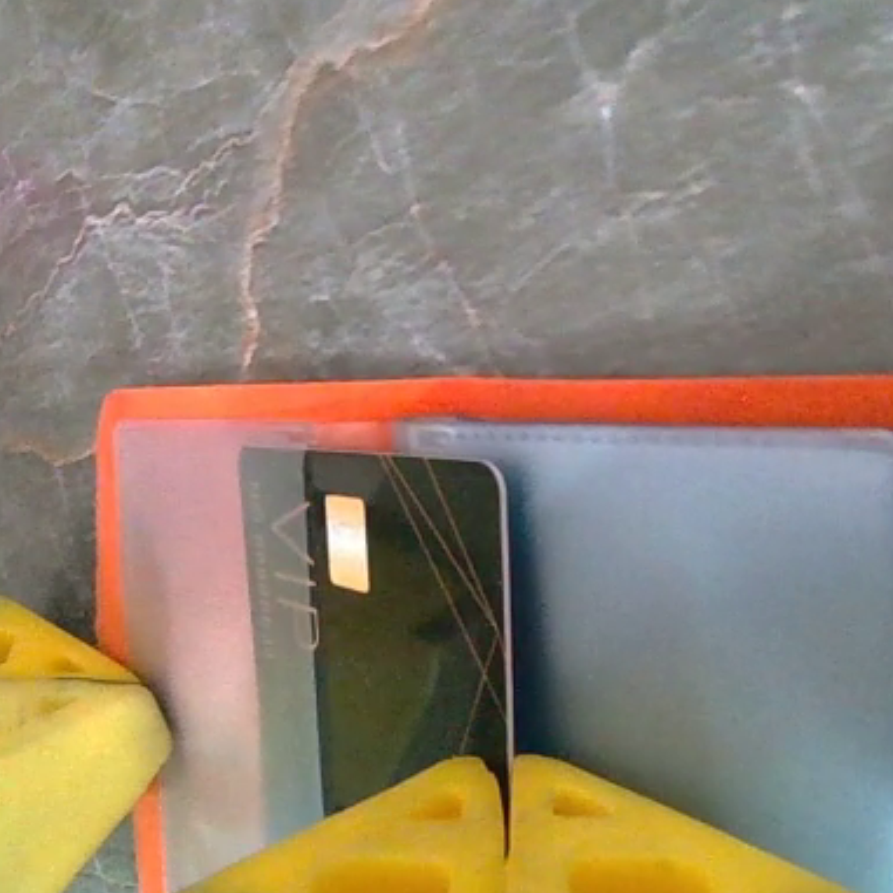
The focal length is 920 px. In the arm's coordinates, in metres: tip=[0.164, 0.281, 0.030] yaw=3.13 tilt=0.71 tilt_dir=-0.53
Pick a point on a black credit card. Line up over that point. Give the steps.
Black credit card: at (376, 549)
Spot straight below the gripper: (595, 753)
Offset right in the image ≈ -0.023 m
Offset up in the image ≈ 0.024 m
Image right, in the arm's axes = (cos(yaw), sin(yaw)) = (cos(3.13), sin(3.13)) = (-1.000, 0.012)
Image up, in the arm's axes = (-sin(yaw), cos(yaw)) = (-0.012, -1.000)
Move = offset right × image right + offset up × image up = -0.023 × (-1.000, 0.012) + 0.024 × (-0.012, -1.000) = (0.023, -0.024) m
New position = tip + move = (0.164, 0.281) + (0.023, -0.024) = (0.187, 0.257) m
Length of the move = √(0.023² + (-0.024)²) = 0.033 m
Lined up already (within 0.02 m)? 0.033 ≥ 0.02, so no
